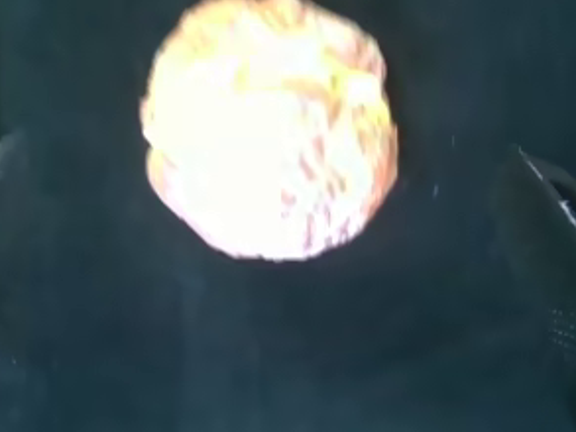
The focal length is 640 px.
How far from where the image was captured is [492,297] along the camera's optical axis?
0.248m

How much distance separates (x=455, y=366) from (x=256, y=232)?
13.2cm

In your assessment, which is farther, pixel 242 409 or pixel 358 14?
pixel 242 409

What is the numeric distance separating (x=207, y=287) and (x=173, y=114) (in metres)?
0.091

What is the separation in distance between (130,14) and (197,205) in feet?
0.231

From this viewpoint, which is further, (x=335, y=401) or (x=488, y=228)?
(x=335, y=401)

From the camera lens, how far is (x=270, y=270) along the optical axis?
23.5cm

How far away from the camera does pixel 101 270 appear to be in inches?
8.98

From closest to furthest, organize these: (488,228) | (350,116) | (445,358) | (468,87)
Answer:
(350,116), (468,87), (488,228), (445,358)

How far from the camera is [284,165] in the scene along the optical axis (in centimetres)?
15.6

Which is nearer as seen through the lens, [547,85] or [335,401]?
[547,85]

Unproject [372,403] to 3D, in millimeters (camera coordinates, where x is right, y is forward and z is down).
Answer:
(33, 265, 75)

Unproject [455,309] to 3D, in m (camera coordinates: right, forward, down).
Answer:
(0.062, 0.249, 0.035)

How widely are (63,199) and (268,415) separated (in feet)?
0.397

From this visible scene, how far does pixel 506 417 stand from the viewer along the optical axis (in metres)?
0.273

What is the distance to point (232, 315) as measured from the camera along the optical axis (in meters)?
0.241

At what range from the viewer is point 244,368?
252 mm

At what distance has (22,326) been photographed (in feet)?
0.772

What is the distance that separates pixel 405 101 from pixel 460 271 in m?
0.069

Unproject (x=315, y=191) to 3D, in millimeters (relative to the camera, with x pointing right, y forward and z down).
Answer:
(6, 160, -6)

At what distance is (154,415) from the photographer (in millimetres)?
258

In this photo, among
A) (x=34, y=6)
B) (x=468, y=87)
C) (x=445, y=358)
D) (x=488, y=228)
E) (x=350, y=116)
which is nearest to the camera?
(x=350, y=116)

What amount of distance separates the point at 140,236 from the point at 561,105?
0.487 ft
